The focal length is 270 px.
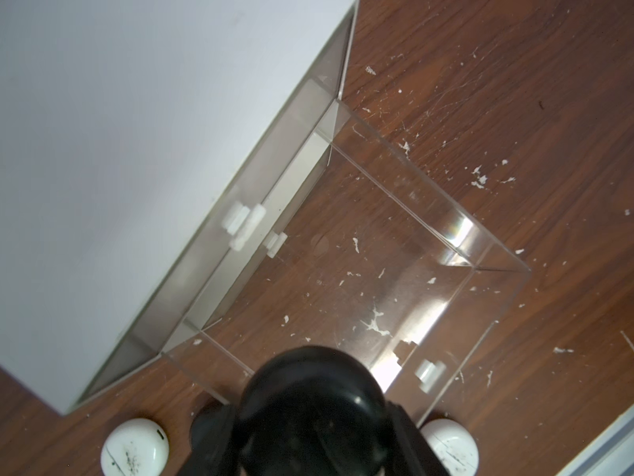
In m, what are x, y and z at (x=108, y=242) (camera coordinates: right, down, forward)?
(-0.064, 0.001, 0.079)

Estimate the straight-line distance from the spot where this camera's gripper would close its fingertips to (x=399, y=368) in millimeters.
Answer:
161

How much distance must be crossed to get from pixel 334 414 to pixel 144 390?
0.721ft

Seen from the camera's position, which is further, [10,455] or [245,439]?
[10,455]

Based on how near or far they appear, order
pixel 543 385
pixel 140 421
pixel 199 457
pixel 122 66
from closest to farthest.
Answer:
1. pixel 199 457
2. pixel 122 66
3. pixel 140 421
4. pixel 543 385

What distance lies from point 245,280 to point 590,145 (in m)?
0.32

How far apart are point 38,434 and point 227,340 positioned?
0.18m

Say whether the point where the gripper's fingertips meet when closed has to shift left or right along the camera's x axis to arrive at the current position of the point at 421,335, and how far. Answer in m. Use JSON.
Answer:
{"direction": "right", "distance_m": 0.092}

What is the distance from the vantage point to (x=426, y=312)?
0.755 feet

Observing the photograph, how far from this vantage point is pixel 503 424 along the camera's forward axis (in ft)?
0.75

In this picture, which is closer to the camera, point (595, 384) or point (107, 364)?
point (107, 364)

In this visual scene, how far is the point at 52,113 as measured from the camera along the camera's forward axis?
8.1cm

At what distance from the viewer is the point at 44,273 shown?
78mm

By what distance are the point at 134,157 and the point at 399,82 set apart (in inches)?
9.05

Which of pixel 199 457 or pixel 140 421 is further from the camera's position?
pixel 140 421

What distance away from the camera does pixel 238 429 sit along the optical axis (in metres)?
0.07

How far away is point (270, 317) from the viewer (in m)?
0.22

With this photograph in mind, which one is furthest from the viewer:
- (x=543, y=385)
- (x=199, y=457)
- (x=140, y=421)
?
(x=543, y=385)

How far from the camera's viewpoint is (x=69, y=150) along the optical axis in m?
0.08

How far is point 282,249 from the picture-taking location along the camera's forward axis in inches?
8.93

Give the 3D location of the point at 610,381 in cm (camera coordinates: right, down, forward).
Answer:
(26.0, 11.9, 23.5)

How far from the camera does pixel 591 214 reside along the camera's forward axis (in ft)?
0.80

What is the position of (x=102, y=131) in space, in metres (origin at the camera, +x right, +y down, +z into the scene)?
(-0.066, -0.030, 0.081)

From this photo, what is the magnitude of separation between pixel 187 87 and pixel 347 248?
0.17 metres

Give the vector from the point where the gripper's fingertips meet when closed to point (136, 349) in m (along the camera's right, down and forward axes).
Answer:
(-0.063, -0.018, 0.001)

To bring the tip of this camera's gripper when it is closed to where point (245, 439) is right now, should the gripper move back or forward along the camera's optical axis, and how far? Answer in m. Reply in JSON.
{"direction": "back", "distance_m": 0.021}

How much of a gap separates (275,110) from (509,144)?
245 mm
